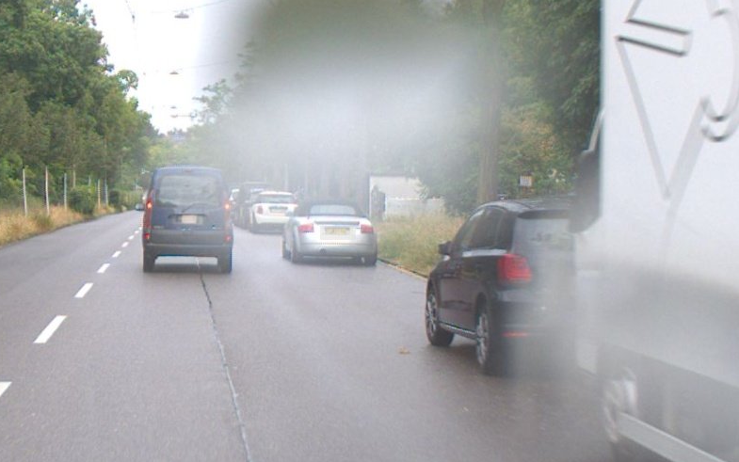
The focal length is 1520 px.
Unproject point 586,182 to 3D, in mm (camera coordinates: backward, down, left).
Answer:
(-8934, -272, -1239)

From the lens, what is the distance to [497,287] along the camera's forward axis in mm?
12847

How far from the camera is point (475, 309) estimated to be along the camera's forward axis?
12824 mm

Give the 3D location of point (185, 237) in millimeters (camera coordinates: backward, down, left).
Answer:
(-26139, 116, 3169)

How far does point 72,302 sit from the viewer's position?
19490 mm

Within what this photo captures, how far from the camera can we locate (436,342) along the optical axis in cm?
1549

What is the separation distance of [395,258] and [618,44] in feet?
80.1

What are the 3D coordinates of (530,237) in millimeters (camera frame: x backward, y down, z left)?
(-12841, 48, -1316)

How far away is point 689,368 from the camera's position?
279 inches

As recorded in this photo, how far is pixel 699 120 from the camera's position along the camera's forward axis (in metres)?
6.66

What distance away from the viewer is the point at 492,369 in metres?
13.3

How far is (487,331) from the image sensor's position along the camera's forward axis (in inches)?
506

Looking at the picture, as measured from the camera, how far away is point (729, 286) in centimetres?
630
